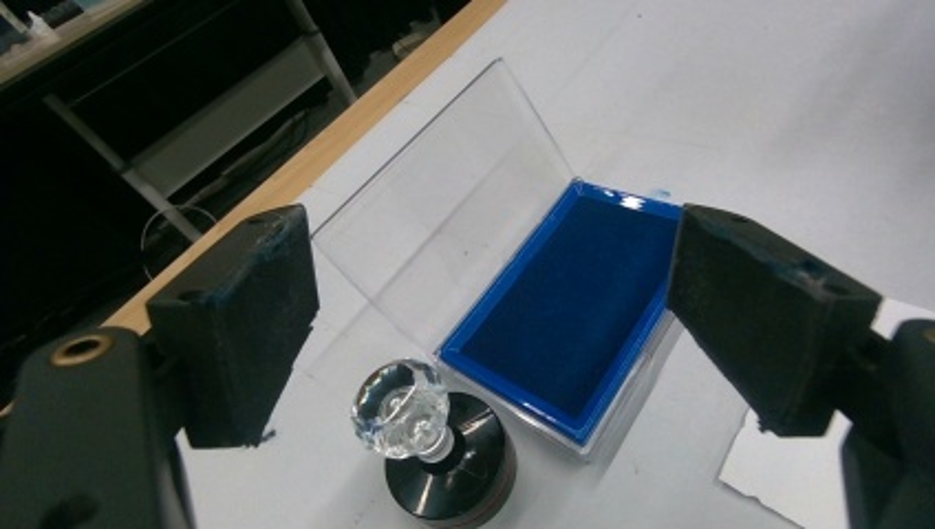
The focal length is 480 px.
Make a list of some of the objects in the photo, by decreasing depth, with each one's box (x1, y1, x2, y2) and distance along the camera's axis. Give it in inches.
blue ink pad: [439, 181, 681, 447]; 8.7 in
stamp with crystal handle: [351, 359, 516, 527]; 7.3 in
white paper card: [719, 300, 935, 529]; 6.7 in

